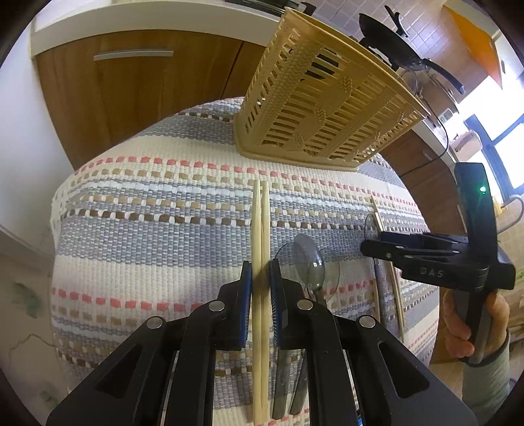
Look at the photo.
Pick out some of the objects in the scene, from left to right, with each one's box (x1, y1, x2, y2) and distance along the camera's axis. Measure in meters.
1. yellow plastic basket: [234, 9, 428, 170], 0.135 m
2. spoon with black handle: [290, 234, 327, 415], 0.179 m

